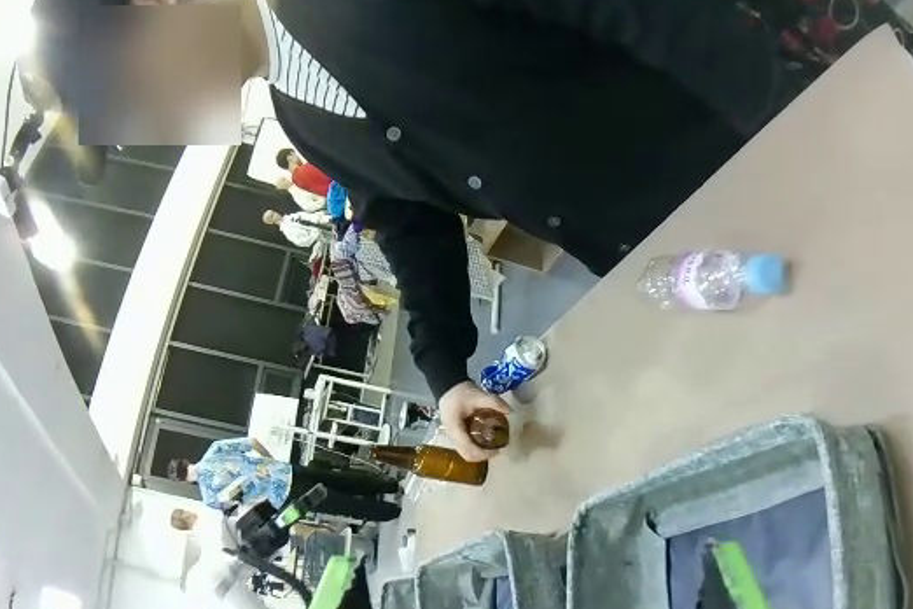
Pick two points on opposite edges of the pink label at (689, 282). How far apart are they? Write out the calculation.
Actual size ≈ 4.6 cm
Opposite edges: (687, 256), (692, 307)
Apparent size = √((692 - 687)² + (307 - 256)²) = 51 px
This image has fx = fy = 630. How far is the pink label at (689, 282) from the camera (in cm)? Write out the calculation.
Distance = focal length · actual size / apparent size = 630 · 4.6 / 51 = 56.8 cm
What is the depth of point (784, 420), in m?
0.359
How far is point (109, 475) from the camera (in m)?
4.550
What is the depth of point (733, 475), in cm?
45.1
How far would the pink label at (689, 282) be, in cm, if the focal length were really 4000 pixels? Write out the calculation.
Distance = focal length · actual size / apparent size = 4000 · 4.6 / 51 = 360.8 cm
